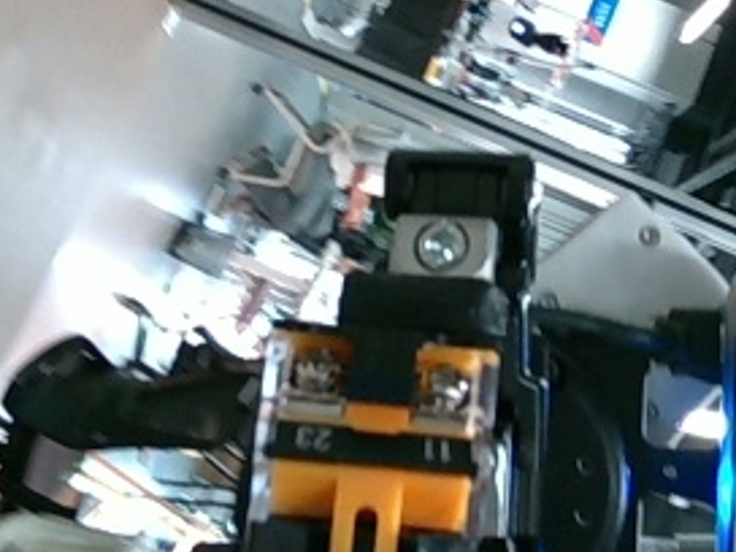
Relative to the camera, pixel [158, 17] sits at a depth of 1.39 meters.
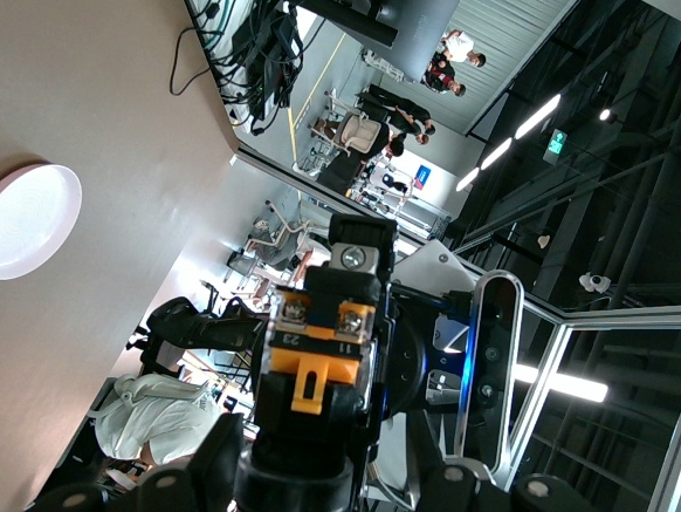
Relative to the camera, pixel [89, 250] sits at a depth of 0.88 meters.
